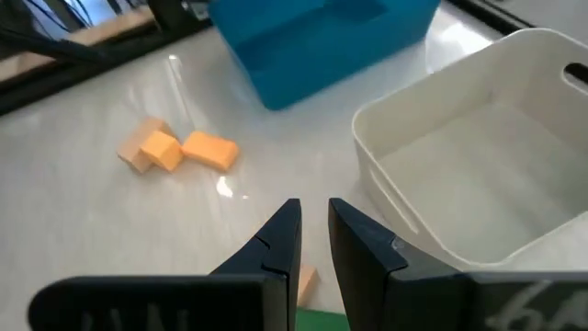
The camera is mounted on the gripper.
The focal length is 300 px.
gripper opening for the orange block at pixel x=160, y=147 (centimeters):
4.2
